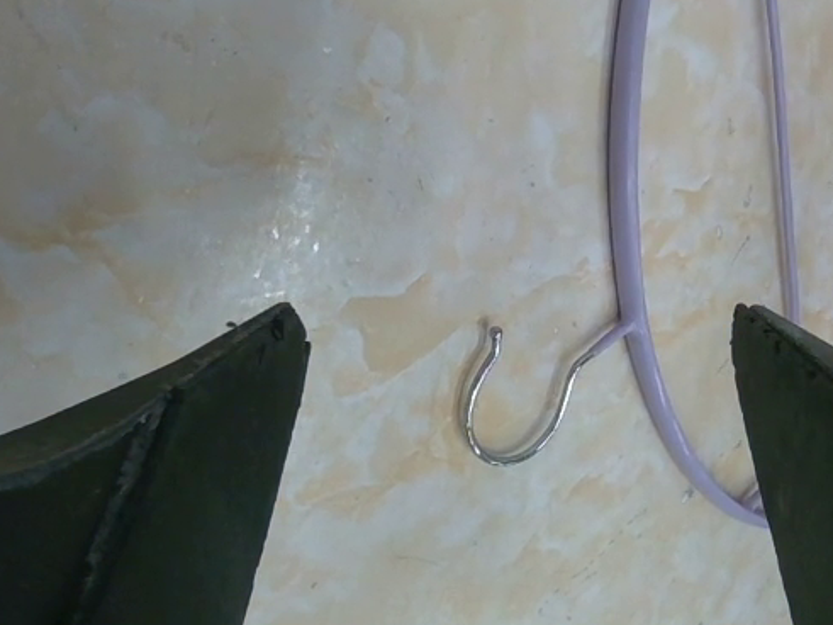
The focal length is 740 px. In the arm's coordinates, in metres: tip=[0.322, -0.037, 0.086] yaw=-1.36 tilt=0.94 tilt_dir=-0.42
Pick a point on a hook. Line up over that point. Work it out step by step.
Hook: pixel (492, 457)
Where the gripper would land: (346, 263)
Error right in the image: about 0.056 m
Error up in the image: about -0.078 m
Image right, in the arm's axes = (cos(yaw), sin(yaw)) = (cos(-1.36), sin(-1.36)) = (0.209, -0.978)
Image up, in the arm's axes = (-sin(yaw), cos(yaw)) = (0.978, 0.209)
Move = error right * image right + error up * image up = 0.056 * (0.209, -0.978) + (-0.078) * (0.978, 0.209) = (-0.065, -0.071) m
Target = tip + move = (0.322, -0.037) + (-0.065, -0.071) = (0.257, -0.108) m
Length of the move = sqrt((-0.065)^2 + (-0.071)^2) = 0.096 m
Lined up before moving (within 0.02 m)? 0.096 >= 0.02, so no
